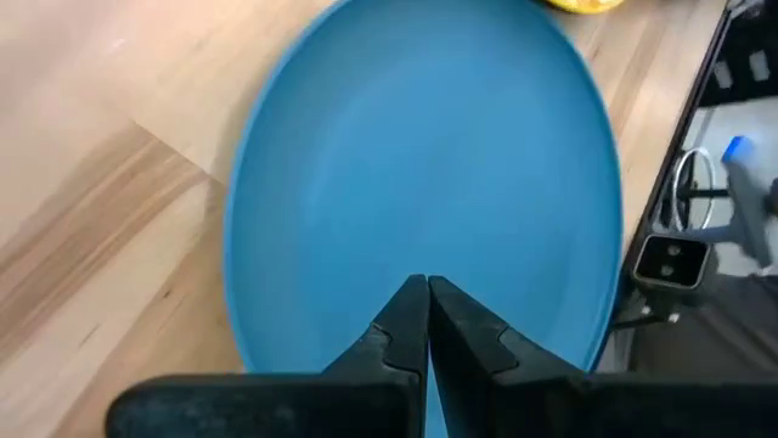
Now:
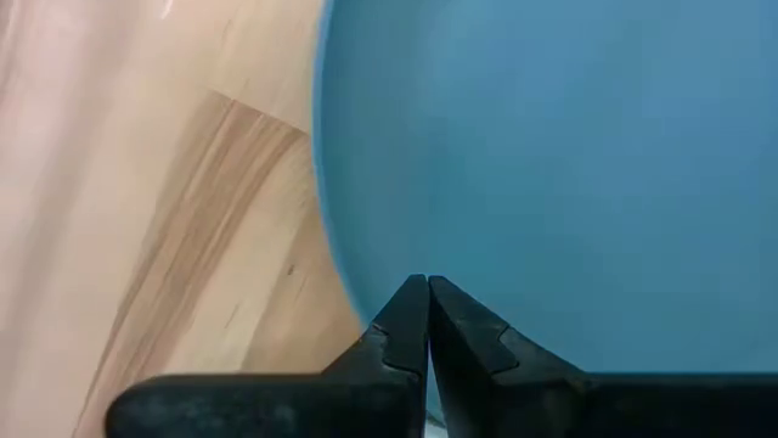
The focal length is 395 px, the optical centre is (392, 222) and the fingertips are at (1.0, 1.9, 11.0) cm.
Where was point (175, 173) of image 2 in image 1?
[72, 183]
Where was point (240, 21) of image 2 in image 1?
[178, 77]
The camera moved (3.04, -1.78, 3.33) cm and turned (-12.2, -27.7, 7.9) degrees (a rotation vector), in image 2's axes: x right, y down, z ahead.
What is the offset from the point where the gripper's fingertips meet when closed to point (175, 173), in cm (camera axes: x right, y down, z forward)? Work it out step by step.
Match in image 1: (72, 183)
Lens distortion: small
Without the rotation = (72, 183) rotated by (12.2, 27.7, -7.9) degrees = (301, 137)
Disparity in x = 301 - 175 = 126 px
Pixels from centre = 301 - 392 = -91 px
Depth = (focal length * move right - pixels from centre * move ahead) / disparity = (395 * 3.04 - (-91) * 3.33) / 126 = (1200.8 - (-303.03)) / 126 = 1503.83 / 126 = 11.9 cm
Right of the camera = (x - centre x) * depth / focal length = (175 - 392) * 11.9 / 395 = -6.5 cm
Down from the camera = (y - centre y) * depth / focal length = (173 - 222) * 11.9 / 395 = -1.5 cm
From the fingertips = (right, down, depth) - fingertips = (-6.5, -1.5, 11.9) - (1.0, 1.9, 11.0) = (-7.5, -3.4, 0.9) cm
Would closing now pinch that exact spot? no
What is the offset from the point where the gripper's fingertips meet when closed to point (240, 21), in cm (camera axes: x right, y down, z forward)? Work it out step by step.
Match in image 1: (178, 77)
Lens distortion: small
Without the rotation = (178, 77) rotated by (12.2, 27.7, -7.9) degrees = (356, 18)
Disparity in x = 356 - 240 = 116 px
Pixels from centre = 356 - 392 = -36 px
Depth = (focal length * move right - pixels from centre * move ahead) / disparity = (395 * 3.04 - (-36) * 3.33) / 116 = (1200.8 - (-119.88)) / 116 = 1320.68 / 116 = 11.4 cm
Right of the camera = (x - centre x) * depth / focal length = (240 - 392) * 11.4 / 395 = -4.4 cm
Down from the camera = (y - centre y) * depth / focal length = (21 - 222) * 11.4 / 395 = -5.8 cm
From the fingertips = (right, down, depth) - fingertips = (-4.4, -5.8, 11.4) - (1.0, 1.9, 11.0) = (-5.4, -7.7, 0.4) cm
Would closing now pinch that exact spot? no
